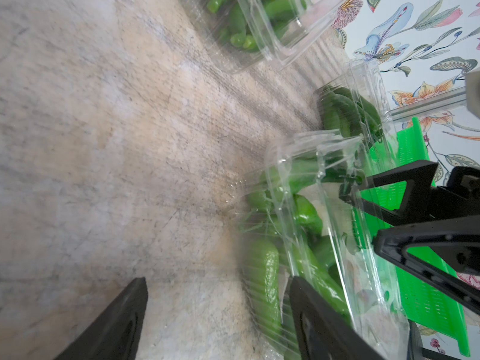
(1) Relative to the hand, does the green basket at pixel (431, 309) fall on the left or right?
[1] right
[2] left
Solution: [1] right
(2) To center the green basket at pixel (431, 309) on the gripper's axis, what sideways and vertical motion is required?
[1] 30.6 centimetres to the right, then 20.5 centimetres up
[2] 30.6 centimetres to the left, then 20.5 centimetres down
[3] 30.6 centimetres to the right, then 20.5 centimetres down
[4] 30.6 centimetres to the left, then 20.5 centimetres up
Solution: [3] 30.6 centimetres to the right, then 20.5 centimetres down
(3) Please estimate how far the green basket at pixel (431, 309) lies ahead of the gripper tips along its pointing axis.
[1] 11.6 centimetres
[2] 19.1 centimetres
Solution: [1] 11.6 centimetres
